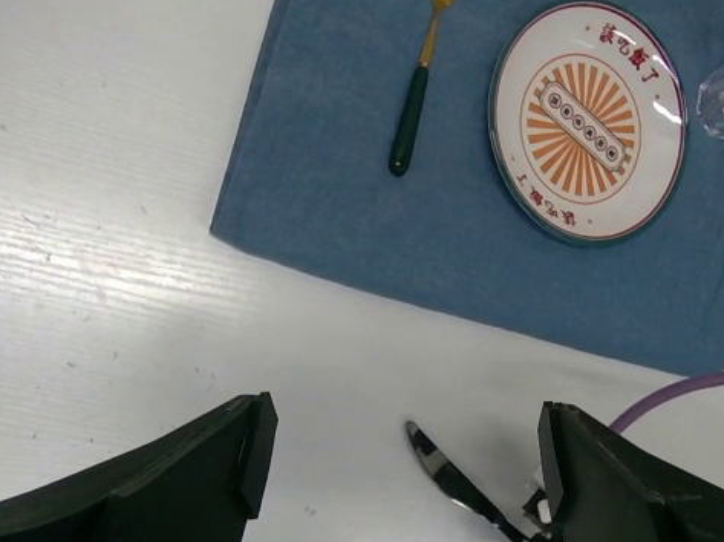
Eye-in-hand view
### Check whether the orange-patterned plate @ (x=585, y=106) sits less than 8 inches away from the jaw tips.
Nope.

### Left or right: which way must the jaws travel to line up with the cloth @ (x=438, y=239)?
right

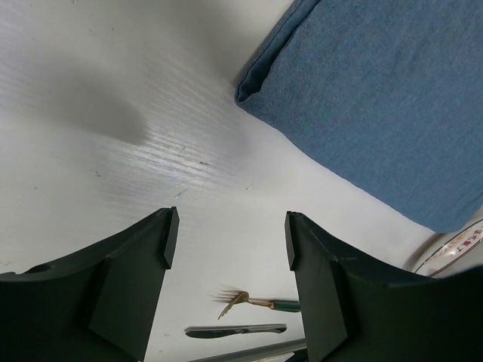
### Check whether the blue cloth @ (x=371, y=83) sits less than 10 inches away from the jaw tips.
Yep.

### Left or right: which way must the jaws travel to line up with the knife?
left

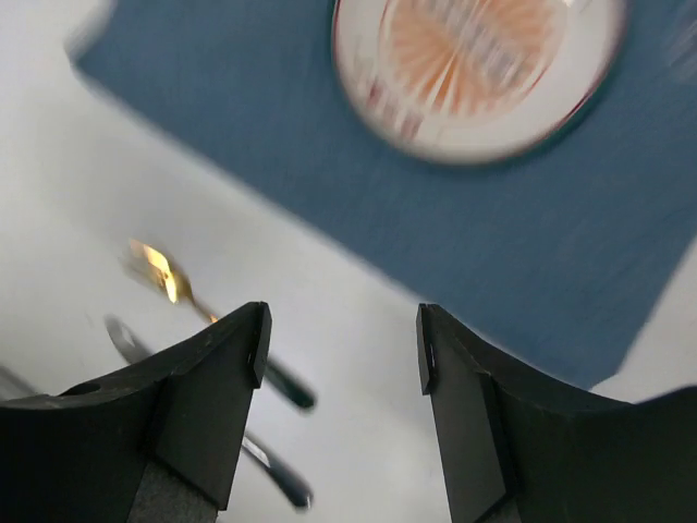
### Check whether the round plate @ (x=459, y=81) sits less than 20 inches away from the jaw tips.
Yep.

